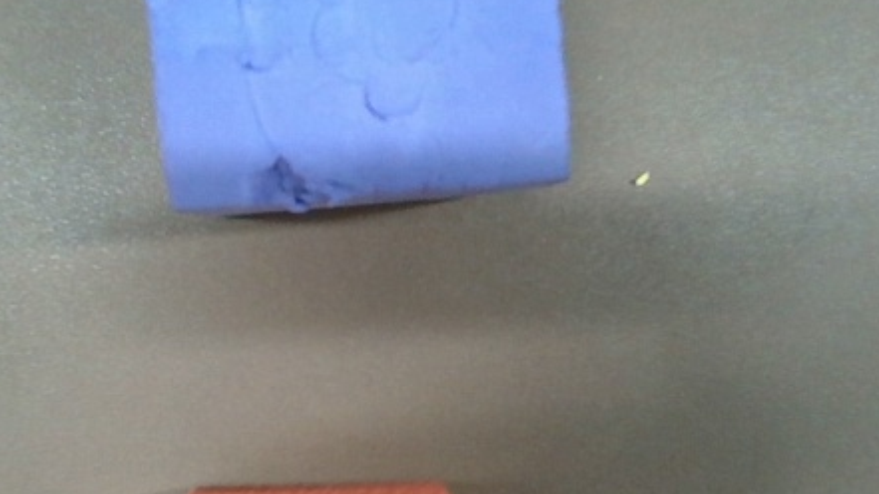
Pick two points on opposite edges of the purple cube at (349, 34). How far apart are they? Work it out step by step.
Real span ≈ 6.0 cm
Opposite edges: (151, 49), (561, 20)
Span in pixels = √((561 - 151)² + (49 - 20)²) = 411 px
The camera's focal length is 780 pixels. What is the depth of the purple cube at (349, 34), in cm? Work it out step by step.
Depth = focal length × real span / span in pixels = 780 × 6.0 / 411 = 11.4 cm
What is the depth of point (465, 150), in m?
0.12
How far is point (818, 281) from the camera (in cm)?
19.0
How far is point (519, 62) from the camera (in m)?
0.12
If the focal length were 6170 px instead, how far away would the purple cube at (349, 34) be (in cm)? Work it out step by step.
Depth = focal length × real span / span in pixels = 6170 × 6.0 / 411 = 90.1 cm
